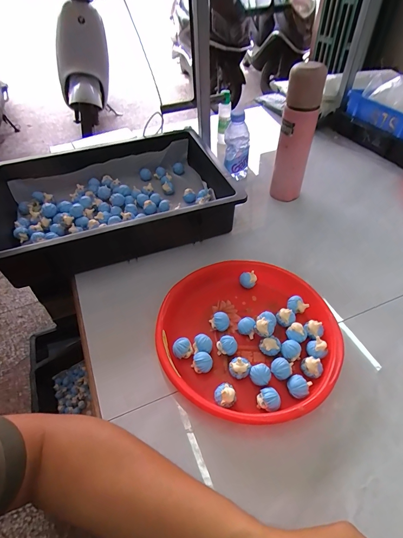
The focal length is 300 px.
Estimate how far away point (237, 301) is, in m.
0.43
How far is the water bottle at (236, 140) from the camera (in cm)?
70.0
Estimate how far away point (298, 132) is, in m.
0.59
